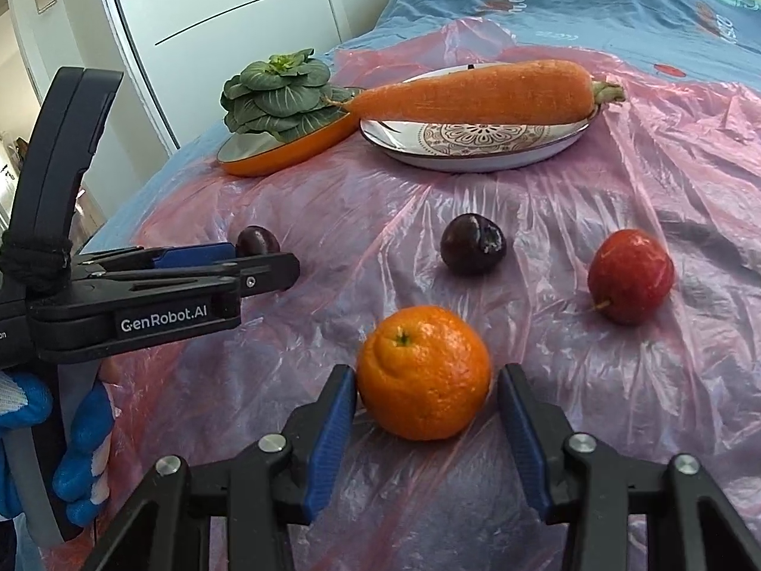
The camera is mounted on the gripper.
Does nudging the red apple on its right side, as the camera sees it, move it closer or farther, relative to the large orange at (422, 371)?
closer
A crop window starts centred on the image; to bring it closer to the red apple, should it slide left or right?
right
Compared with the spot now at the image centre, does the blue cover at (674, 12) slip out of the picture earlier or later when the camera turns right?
later
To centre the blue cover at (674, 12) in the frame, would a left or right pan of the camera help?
right
